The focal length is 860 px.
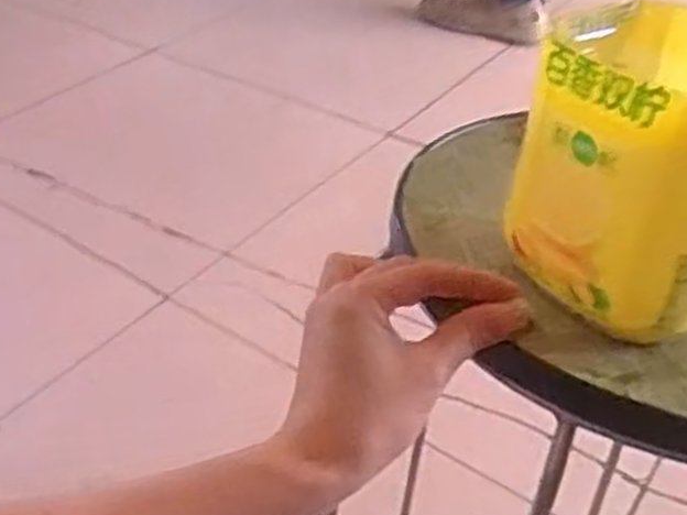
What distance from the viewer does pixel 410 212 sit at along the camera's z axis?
0.51 meters

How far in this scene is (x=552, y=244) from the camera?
1.425 feet

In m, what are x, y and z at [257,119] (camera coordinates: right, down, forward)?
(-0.186, -0.292, 1.799)

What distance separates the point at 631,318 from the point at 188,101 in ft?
5.14

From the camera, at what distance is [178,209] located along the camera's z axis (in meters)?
1.68

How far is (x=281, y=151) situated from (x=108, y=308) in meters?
0.62

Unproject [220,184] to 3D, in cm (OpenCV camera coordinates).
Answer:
(-24.9, -14.7, 170.6)

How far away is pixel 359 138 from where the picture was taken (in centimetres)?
166.3

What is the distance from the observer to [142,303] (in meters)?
1.24

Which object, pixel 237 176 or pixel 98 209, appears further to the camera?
pixel 237 176

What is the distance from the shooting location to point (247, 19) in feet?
7.46

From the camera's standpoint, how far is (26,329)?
118.0cm

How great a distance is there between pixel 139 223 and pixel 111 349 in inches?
13.03

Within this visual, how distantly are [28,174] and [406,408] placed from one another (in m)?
1.30

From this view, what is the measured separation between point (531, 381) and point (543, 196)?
0.09m

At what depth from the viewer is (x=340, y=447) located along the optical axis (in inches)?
15.06

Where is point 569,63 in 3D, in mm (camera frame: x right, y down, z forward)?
(94, -85, 393)

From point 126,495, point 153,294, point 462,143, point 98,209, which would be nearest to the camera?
point 126,495

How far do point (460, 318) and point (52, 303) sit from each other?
37.31 inches

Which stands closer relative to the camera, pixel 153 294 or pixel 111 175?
pixel 153 294

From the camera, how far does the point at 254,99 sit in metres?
1.86

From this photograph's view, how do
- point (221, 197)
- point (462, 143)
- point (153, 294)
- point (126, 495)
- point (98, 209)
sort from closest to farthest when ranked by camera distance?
point (126, 495) → point (462, 143) → point (153, 294) → point (98, 209) → point (221, 197)

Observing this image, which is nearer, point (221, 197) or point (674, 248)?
point (674, 248)
